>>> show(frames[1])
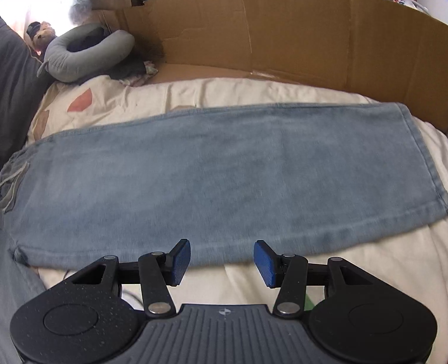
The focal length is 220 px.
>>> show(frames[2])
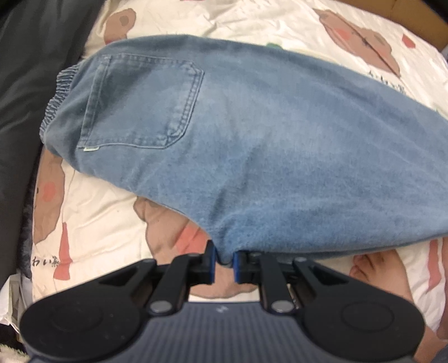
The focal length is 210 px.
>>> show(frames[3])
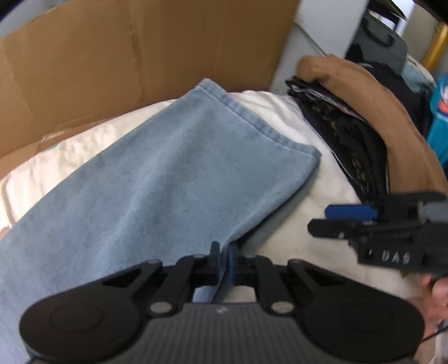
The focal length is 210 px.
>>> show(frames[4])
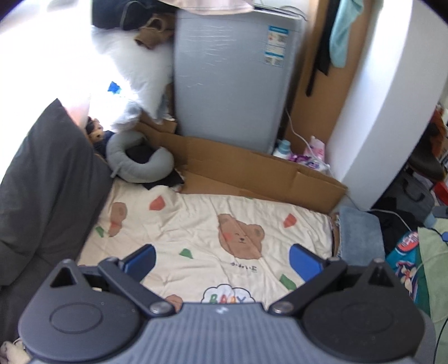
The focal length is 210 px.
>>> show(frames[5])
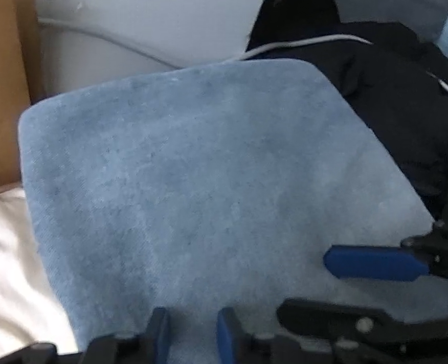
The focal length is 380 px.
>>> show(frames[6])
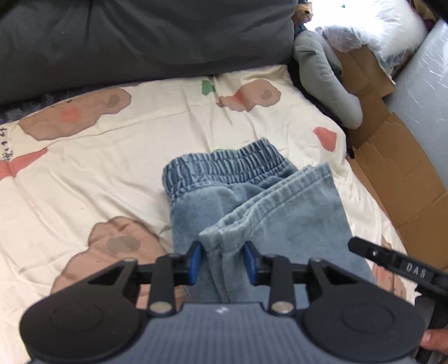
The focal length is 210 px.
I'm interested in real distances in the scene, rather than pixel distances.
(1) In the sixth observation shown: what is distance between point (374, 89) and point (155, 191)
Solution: Somewhere around 0.700 m.
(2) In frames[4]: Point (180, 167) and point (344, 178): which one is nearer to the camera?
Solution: Point (344, 178).
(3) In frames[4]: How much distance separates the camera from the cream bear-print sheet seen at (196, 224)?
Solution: It's about 0.836 m away.
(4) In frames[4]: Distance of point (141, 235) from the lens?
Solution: Around 0.764 m.
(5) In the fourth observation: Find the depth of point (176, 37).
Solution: Its depth is about 0.630 m.
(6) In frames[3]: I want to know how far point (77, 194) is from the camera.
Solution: Depth: 0.194 m.
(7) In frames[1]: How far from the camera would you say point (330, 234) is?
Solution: Roughly 0.196 m.
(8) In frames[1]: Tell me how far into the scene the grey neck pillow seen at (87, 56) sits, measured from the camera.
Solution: 0.410 m, roughly.
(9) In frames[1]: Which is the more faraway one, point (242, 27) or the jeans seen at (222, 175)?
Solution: It would be point (242, 27).
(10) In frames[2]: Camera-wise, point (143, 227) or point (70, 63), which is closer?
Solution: Looks like point (143, 227).
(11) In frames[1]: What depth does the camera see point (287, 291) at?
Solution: About 0.064 m from the camera.
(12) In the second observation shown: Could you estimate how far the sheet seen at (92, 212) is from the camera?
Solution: Looks like 0.240 m.
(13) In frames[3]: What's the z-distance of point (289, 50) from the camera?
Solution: Somewhere near 0.279 m.
